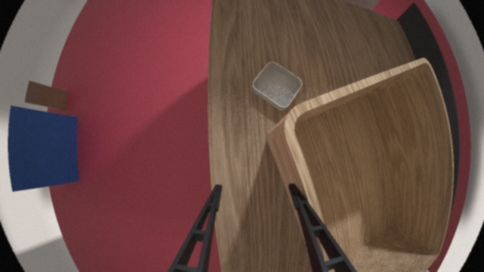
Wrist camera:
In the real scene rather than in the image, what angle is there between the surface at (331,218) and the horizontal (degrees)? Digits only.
0
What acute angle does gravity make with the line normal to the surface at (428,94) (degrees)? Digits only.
90
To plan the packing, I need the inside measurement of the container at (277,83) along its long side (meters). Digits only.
0.08
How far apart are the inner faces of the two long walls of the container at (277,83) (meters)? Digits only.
0.07
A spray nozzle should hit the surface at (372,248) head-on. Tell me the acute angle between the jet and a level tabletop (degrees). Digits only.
0
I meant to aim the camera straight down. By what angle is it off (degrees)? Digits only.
6
